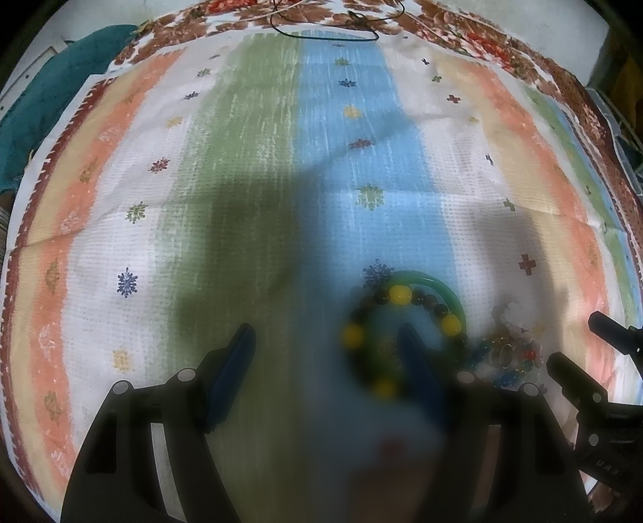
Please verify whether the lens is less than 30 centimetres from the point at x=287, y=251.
Yes

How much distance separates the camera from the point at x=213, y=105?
20.6 centimetres

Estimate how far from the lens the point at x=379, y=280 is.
15.8 centimetres

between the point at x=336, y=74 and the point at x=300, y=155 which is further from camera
The point at x=336, y=74

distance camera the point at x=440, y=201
17.8 centimetres

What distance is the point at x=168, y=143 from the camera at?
18.7 centimetres

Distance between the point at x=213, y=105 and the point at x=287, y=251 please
19.5 centimetres

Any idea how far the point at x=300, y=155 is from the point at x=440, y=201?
11.9 centimetres

